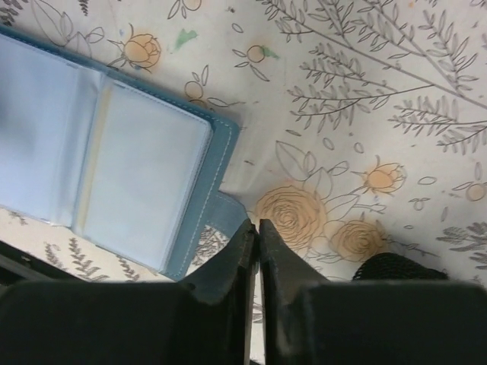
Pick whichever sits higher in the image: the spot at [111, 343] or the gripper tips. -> the gripper tips
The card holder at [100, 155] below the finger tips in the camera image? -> no
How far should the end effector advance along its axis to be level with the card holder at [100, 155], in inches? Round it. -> 2 in
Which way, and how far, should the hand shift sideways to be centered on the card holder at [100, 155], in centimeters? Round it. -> 9 cm left
